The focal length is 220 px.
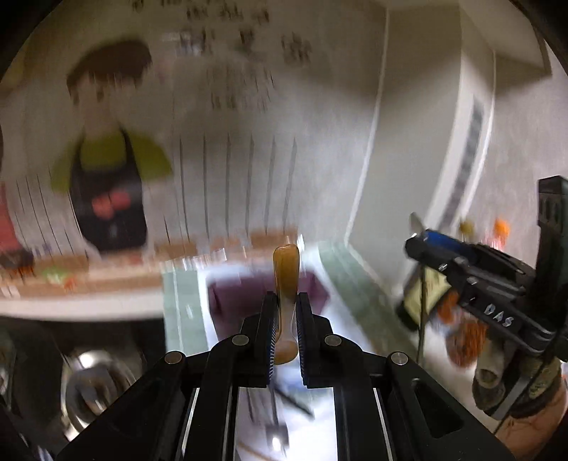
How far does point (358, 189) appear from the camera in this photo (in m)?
0.494

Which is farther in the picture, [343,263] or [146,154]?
[343,263]

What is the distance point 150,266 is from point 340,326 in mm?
420

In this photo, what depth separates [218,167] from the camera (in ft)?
1.152

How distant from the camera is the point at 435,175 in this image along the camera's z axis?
0.980 feet

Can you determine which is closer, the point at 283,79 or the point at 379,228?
the point at 283,79

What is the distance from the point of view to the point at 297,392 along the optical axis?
294mm

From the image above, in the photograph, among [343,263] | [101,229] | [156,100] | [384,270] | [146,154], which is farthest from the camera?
[343,263]

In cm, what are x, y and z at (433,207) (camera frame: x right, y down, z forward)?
(26.3, -5.7, 31.8)

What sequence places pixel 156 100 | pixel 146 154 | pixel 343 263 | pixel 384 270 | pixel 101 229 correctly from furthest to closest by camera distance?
pixel 343 263
pixel 384 270
pixel 101 229
pixel 146 154
pixel 156 100

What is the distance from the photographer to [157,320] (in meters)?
0.357

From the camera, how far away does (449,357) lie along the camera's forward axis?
1.086 ft

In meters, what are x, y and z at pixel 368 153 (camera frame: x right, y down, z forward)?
(0.189, -0.196, 0.441)

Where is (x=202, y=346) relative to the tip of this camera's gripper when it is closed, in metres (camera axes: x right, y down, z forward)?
(-0.145, 0.155, 0.202)

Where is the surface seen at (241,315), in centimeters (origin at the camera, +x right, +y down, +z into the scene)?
(-6.6, 11.4, 31.1)

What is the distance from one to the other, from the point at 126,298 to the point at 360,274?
0.540 m

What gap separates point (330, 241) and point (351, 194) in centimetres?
13.4

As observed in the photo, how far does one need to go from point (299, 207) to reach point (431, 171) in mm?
279

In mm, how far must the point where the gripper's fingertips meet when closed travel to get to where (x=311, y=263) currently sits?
391

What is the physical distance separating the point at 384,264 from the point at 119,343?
22.66 inches

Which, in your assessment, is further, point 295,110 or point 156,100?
point 295,110

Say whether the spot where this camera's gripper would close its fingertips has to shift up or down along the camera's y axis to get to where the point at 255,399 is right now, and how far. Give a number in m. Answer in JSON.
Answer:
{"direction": "down", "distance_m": 0.217}

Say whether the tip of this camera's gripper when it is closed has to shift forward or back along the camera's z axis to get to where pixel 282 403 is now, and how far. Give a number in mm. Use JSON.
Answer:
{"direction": "forward", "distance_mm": 144}

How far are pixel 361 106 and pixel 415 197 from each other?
215 mm

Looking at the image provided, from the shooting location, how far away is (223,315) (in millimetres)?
296

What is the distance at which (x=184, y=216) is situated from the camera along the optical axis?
0.377 metres

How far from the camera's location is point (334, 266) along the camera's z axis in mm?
520
